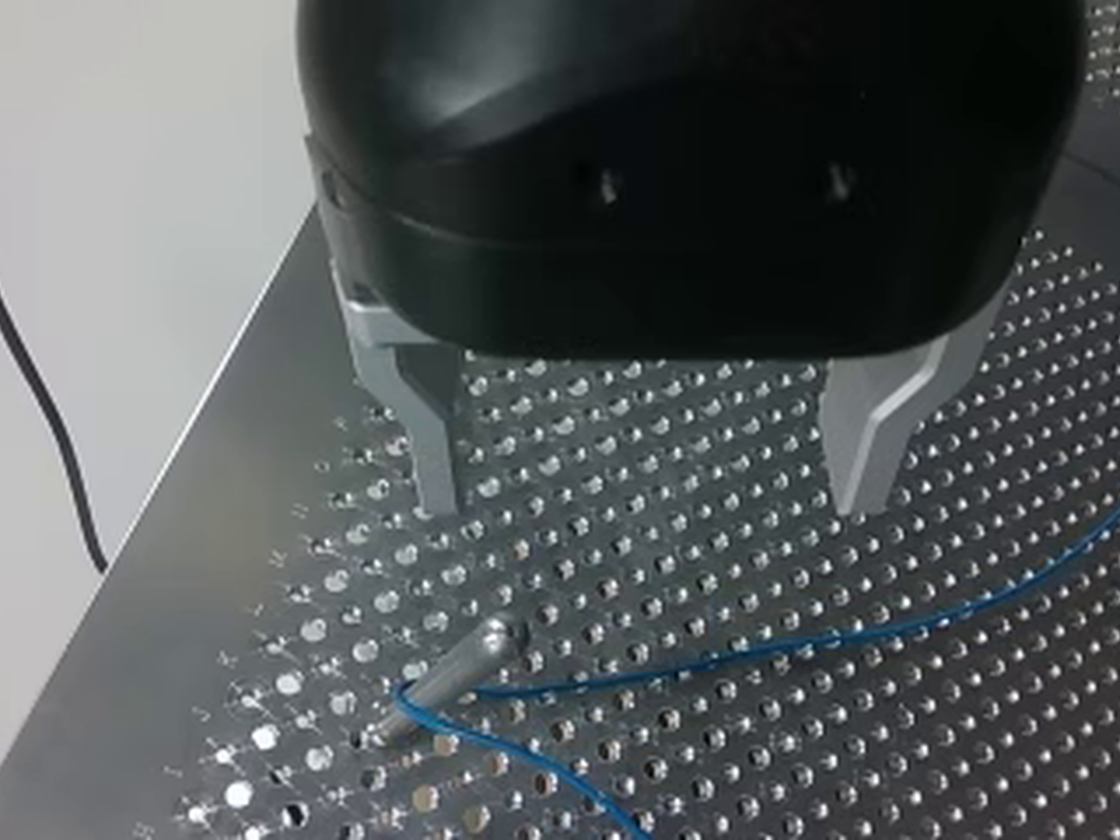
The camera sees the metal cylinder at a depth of 9.7 in.
